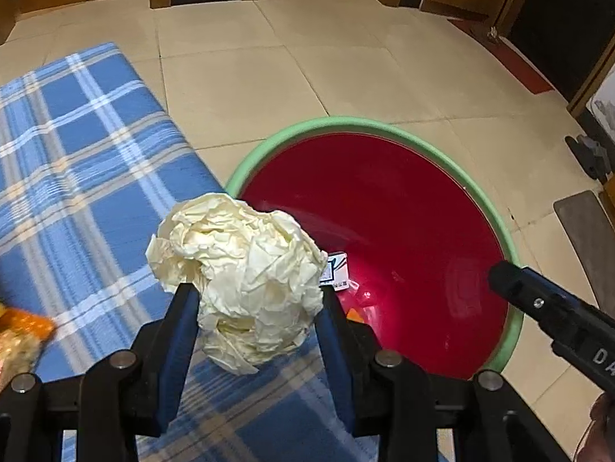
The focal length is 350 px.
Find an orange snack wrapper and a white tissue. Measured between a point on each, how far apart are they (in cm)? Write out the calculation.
Orange snack wrapper: pixel (8, 352), depth ≈ 12.4 cm
White tissue: pixel (253, 265), depth ≈ 10.0 cm
Difference across the image ≈ 13.1 cm
Depth difference = 12.4 - 10.0 = 2.4 cm
Distance = √(difference across the image² + depth difference²) = √(13.1² + 2.4²) = 13.3 cm
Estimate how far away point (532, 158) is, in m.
1.119
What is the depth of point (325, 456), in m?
0.130
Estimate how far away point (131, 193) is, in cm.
20.1
